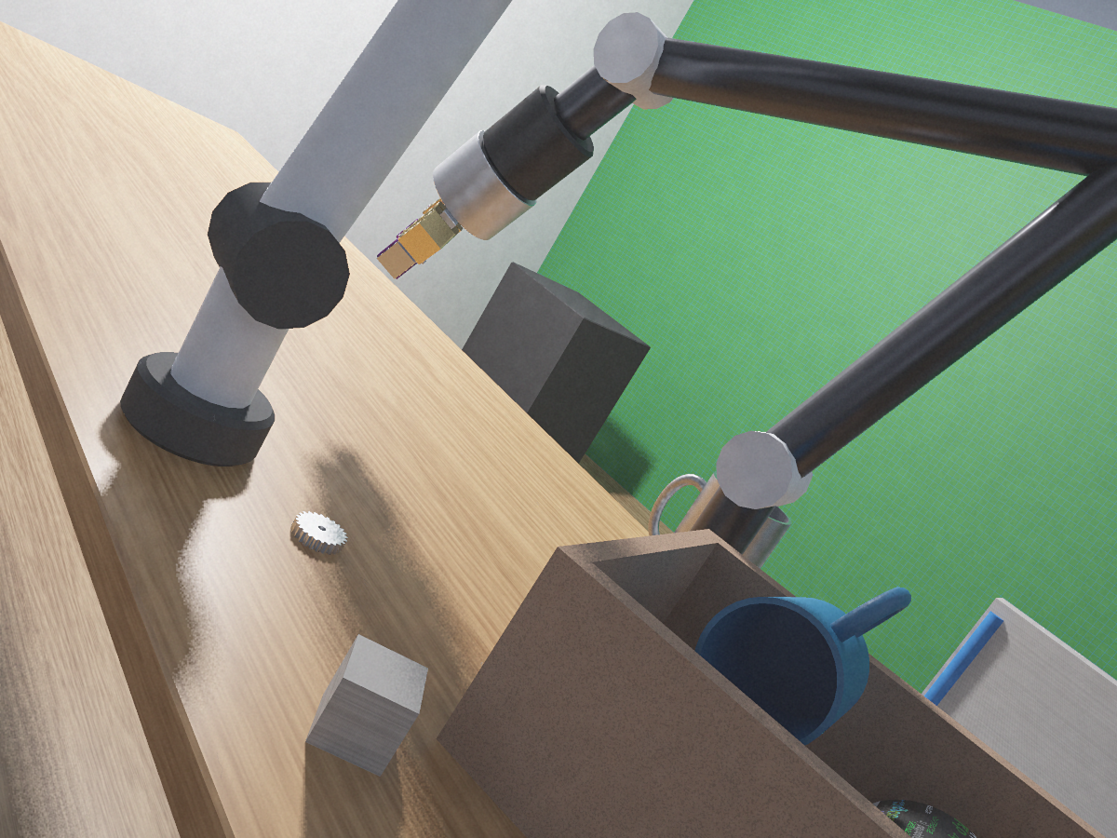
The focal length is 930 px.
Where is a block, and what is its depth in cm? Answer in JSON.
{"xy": [369, 706], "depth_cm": 40.7}
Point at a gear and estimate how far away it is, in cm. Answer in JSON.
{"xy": [318, 533], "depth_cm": 56.7}
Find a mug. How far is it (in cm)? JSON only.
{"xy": [798, 655], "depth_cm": 52.1}
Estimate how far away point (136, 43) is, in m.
3.07
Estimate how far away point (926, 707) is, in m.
0.52
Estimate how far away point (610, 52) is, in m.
0.70
